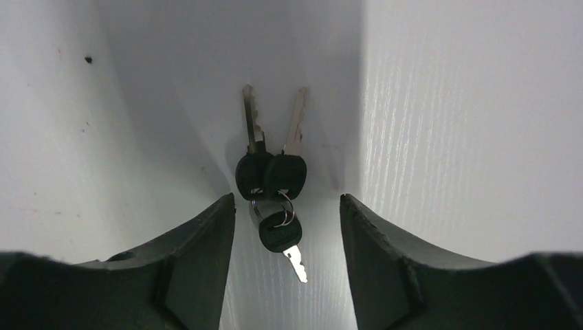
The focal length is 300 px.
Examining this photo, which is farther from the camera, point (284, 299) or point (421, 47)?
point (284, 299)

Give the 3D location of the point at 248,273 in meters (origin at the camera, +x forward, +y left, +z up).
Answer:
(0.175, 0.024, -0.063)

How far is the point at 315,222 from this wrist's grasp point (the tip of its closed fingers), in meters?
0.027

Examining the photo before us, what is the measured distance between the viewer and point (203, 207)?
0.155 metres

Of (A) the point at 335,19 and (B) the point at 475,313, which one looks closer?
(B) the point at 475,313

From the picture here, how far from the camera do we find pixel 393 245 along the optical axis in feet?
0.273

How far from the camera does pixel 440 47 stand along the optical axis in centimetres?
13.4

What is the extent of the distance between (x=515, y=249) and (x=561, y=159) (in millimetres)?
63

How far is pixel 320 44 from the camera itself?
128 millimetres

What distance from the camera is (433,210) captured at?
0.170 m

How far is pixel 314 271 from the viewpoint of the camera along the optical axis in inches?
7.05

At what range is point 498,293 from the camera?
0.041 metres

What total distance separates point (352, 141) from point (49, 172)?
0.146 metres

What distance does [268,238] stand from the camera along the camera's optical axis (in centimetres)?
15.9

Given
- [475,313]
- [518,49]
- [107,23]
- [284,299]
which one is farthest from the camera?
[284,299]

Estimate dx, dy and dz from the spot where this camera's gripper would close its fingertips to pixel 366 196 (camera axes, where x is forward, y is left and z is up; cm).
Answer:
(1.2, -4.3, 0.0)

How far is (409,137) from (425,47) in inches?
1.69

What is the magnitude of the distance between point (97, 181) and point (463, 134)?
0.607 ft

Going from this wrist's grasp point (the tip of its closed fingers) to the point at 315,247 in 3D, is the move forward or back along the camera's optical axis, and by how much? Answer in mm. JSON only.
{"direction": "forward", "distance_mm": 22}

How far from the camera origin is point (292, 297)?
186 mm

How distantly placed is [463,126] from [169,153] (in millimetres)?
147

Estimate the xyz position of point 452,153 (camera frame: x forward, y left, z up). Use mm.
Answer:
(157, -86, 7)

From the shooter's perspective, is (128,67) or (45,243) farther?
(45,243)

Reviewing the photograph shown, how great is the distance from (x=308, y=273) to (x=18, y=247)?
0.510ft

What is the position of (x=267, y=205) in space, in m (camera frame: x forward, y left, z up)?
(0.155, 0.012, -0.021)

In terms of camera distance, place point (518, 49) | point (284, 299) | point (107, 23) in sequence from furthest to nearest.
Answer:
point (284, 299), point (518, 49), point (107, 23)

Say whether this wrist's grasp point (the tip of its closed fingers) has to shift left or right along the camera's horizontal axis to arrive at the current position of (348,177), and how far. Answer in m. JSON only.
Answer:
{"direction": "right", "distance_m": 0.032}
